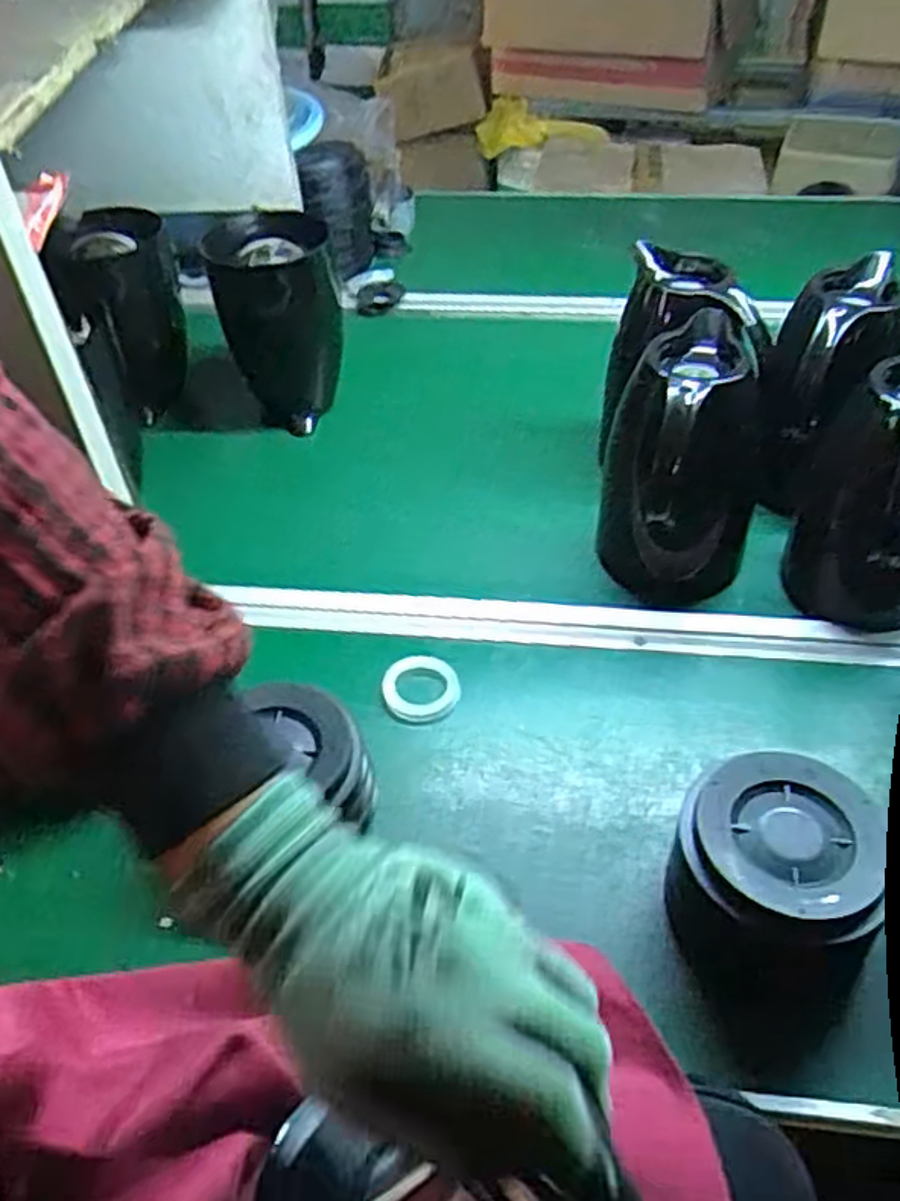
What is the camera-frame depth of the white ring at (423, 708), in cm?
71.7
